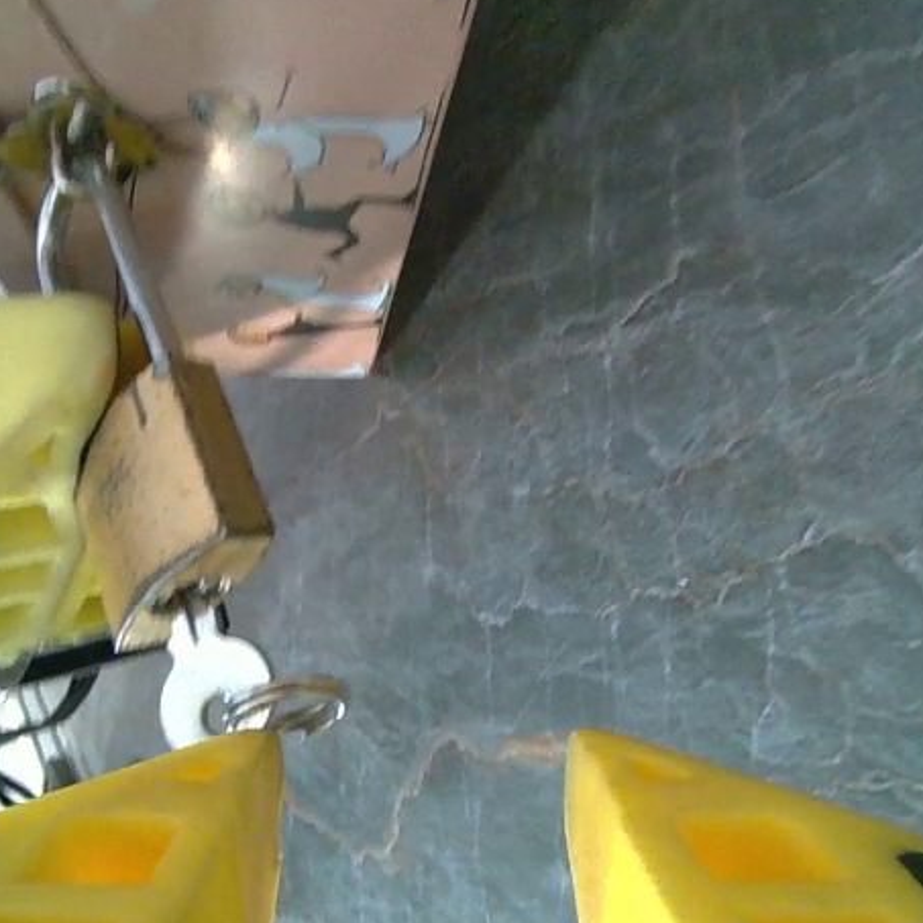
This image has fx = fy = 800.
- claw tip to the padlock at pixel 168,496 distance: 4.4 cm
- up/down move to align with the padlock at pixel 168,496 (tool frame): up: 2.8 cm
